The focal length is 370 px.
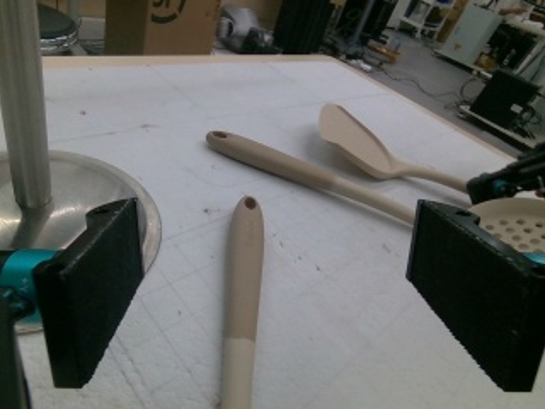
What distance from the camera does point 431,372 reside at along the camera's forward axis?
226 mm

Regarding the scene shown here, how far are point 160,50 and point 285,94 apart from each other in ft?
4.89

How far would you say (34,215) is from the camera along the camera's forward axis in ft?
0.66

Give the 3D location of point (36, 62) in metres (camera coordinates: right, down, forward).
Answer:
(-0.106, -0.064, 0.157)

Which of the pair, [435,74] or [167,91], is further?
[435,74]

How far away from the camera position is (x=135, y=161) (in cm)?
28.7

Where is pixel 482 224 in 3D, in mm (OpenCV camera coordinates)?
(193, 18, 358)

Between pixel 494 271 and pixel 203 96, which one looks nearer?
pixel 494 271

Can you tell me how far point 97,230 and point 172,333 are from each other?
0.13 m

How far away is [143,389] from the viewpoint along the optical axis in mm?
162

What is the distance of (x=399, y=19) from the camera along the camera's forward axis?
477.1cm

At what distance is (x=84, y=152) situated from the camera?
0.899 ft

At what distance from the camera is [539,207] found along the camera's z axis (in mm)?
345

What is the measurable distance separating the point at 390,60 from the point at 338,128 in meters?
3.56

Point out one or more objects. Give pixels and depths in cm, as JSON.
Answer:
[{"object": "wooden slotted turner", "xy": [244, 282], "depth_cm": 21.4}]

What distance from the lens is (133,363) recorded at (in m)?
0.17

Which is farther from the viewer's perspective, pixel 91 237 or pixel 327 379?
pixel 327 379

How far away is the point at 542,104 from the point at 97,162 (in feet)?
10.33
